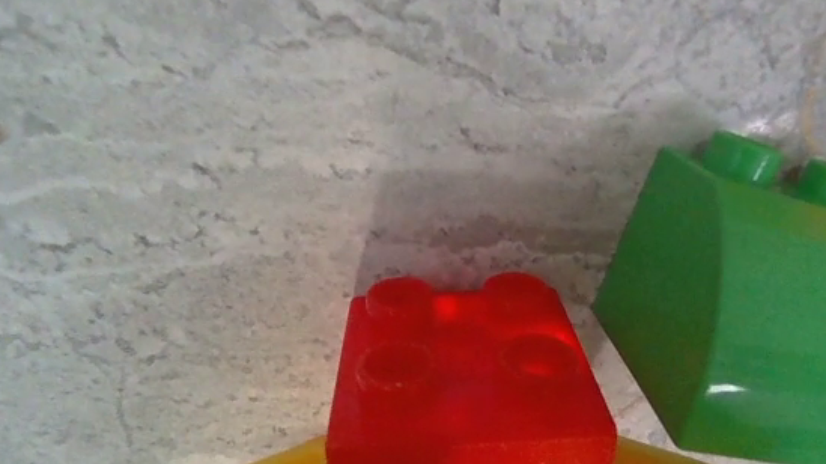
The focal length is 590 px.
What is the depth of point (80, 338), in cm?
8.7
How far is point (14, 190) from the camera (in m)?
0.077
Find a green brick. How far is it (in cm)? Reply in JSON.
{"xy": [766, 309], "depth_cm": 6.7}
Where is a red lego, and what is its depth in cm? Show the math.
Location: (471, 440)
Edge pixels: (328, 437), (616, 437)
Span in the image = 616 - 328 = 288 px
True span ≈ 3.2 cm
Distance = focal length × true span / span in the image = 590 × 3.2 / 288 = 6.6 cm
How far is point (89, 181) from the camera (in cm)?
7.8
